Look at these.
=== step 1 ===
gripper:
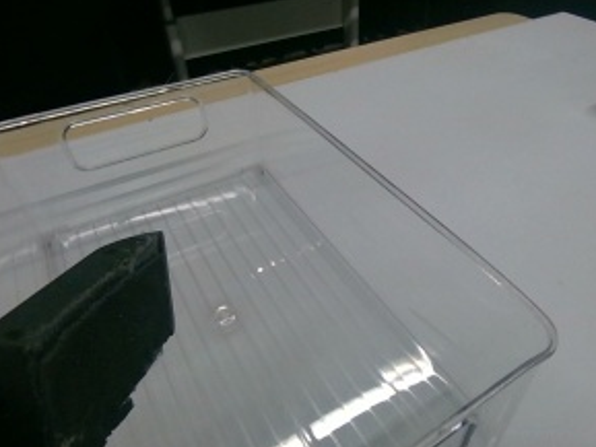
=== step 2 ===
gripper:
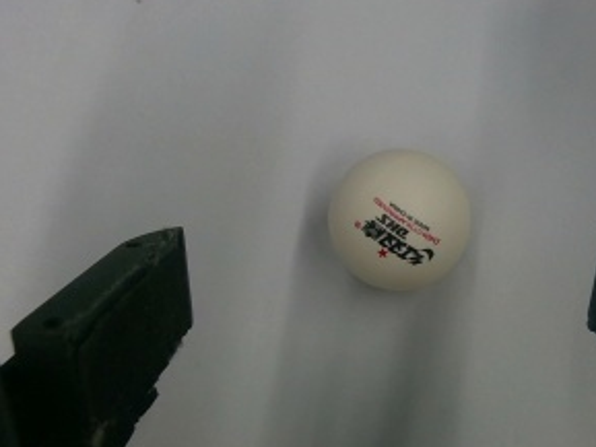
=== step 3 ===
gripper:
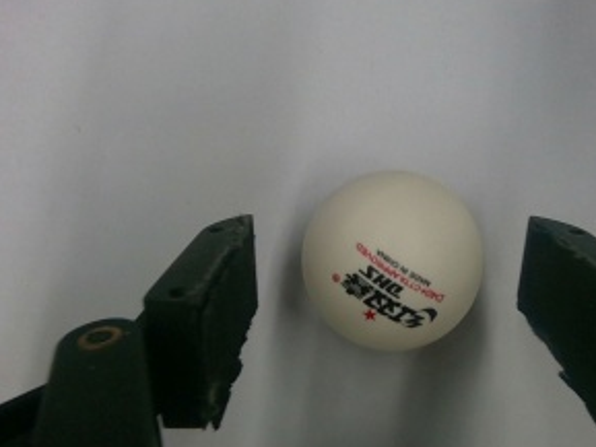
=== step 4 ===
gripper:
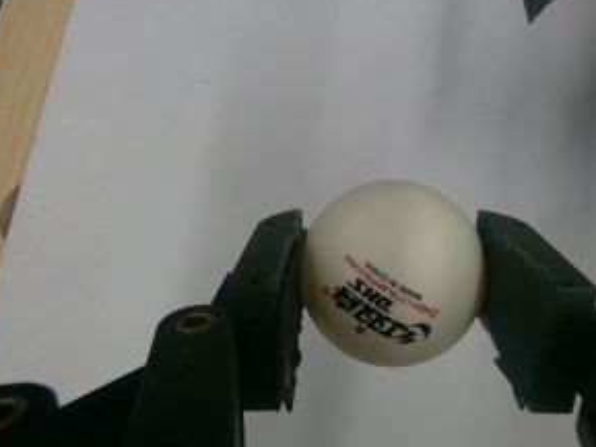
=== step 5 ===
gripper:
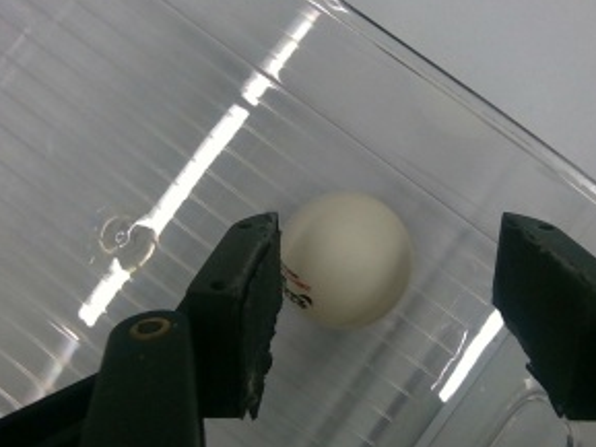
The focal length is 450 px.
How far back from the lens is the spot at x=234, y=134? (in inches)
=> 6.6
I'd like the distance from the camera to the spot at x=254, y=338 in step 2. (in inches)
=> 5.8
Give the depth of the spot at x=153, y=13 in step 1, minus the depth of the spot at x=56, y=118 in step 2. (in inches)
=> 55.0
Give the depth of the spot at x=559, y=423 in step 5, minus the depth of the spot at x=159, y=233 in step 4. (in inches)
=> -5.8
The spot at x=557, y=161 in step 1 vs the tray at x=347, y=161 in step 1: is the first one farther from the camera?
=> yep
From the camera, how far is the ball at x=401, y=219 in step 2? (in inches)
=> 4.3
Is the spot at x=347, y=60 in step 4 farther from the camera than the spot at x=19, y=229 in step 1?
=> yep
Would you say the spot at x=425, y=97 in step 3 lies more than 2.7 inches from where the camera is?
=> yep
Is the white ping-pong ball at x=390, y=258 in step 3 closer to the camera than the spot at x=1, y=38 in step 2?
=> yep
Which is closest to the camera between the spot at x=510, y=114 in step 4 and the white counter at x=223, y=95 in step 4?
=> spot at x=510, y=114 in step 4
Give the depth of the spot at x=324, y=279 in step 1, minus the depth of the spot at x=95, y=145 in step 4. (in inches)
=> -2.6
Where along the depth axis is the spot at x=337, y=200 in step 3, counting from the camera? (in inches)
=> 3.2
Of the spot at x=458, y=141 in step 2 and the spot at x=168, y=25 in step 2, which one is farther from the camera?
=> spot at x=168, y=25 in step 2
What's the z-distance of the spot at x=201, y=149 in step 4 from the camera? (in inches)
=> 11.9
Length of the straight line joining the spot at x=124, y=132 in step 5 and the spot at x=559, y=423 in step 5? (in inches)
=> 7.5
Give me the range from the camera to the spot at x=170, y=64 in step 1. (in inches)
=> 66.9
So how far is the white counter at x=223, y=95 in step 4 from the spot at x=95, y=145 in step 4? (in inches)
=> 3.9
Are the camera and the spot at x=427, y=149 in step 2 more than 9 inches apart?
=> nope
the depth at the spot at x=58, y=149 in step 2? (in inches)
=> 6.8
